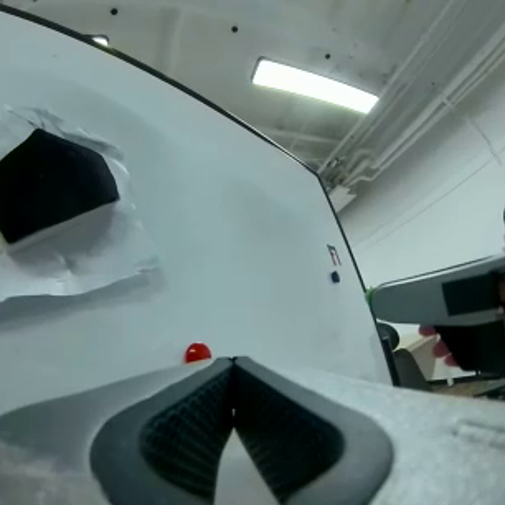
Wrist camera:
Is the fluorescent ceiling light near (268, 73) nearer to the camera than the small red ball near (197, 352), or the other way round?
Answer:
The small red ball
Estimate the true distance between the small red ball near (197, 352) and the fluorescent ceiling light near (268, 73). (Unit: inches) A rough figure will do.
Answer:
74 in
